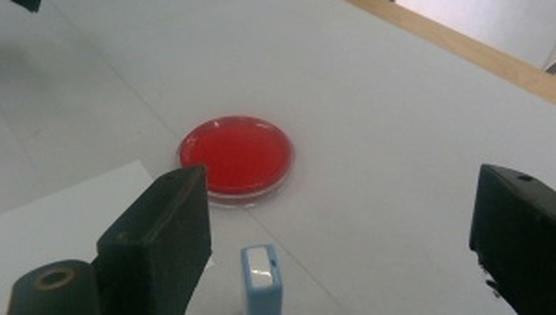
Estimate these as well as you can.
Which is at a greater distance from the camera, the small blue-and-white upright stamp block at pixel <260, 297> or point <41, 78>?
point <41, 78>

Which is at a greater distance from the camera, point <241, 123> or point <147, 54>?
point <147, 54>

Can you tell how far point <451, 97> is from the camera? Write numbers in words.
thirty-six centimetres

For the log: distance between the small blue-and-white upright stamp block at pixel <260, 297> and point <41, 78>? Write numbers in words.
thirty-one centimetres

